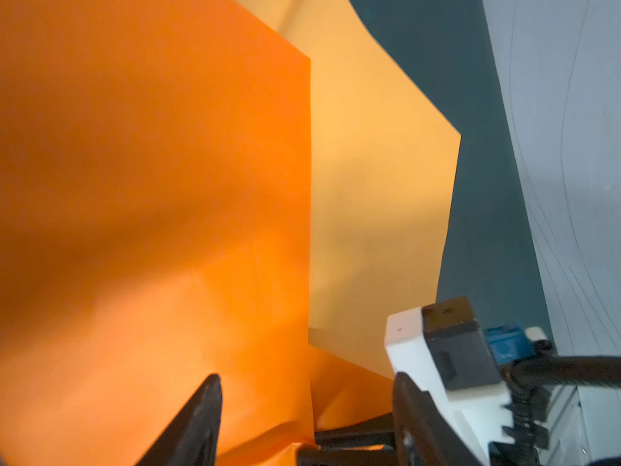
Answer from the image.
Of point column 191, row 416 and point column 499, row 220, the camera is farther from point column 499, row 220.
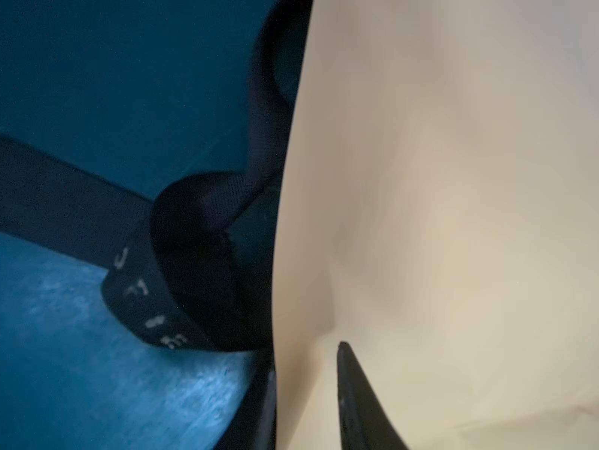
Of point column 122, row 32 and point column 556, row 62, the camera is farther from point column 556, row 62.
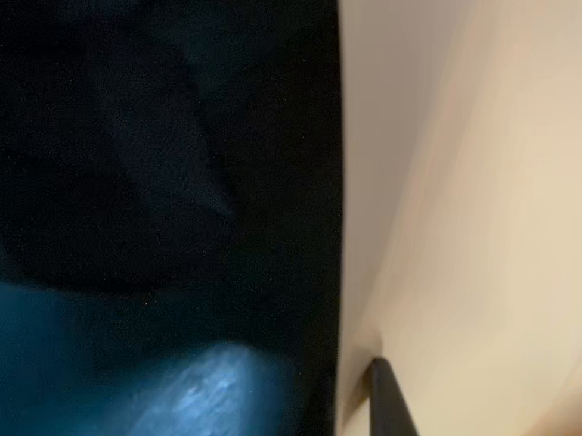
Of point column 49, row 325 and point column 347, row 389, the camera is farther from point column 347, row 389.
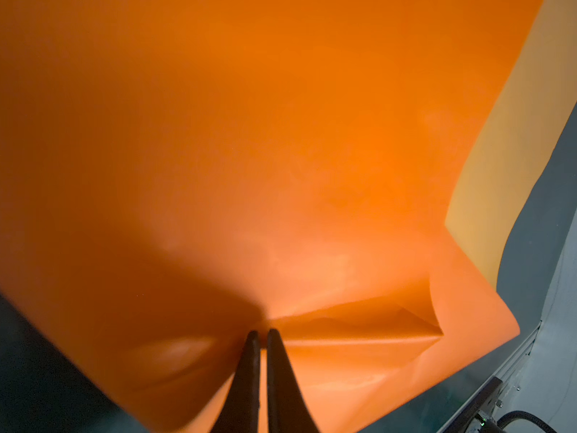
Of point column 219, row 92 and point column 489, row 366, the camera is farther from point column 489, row 366.
